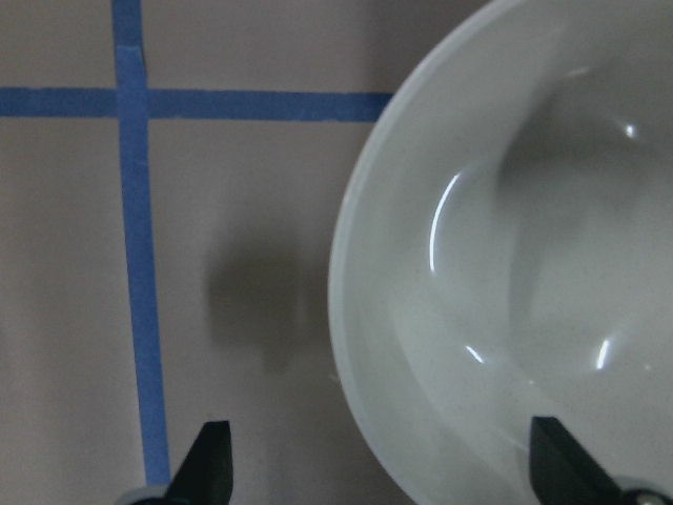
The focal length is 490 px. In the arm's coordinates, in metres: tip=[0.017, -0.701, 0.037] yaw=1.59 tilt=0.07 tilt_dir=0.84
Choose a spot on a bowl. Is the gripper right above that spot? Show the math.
Bowl: at (501, 267)
Spot straight below the gripper: (366, 385)
Offset right in the picture ≈ 0.052 m
Offset up in the picture ≈ 0.046 m
Picture right, in the arm's axes = (cos(yaw), sin(yaw)) = (cos(1.59), sin(1.59)) = (-0.019, 1.000)
Picture up, in the arm's axes = (-sin(yaw), cos(yaw)) = (-1.000, -0.019)
Move = offset right × picture right + offset up × picture up = 0.052 × (-0.019, 1.000) + 0.046 × (-1.000, -0.019) = (-0.047, 0.051) m
Goal = tip + move = (0.017, -0.701) + (-0.047, 0.051) = (-0.030, -0.650) m
Distance to move = √((-0.047)² + 0.051²) = 0.069 m
Lined up (within 0.02 m)? 0.069 ≥ 0.02, so no
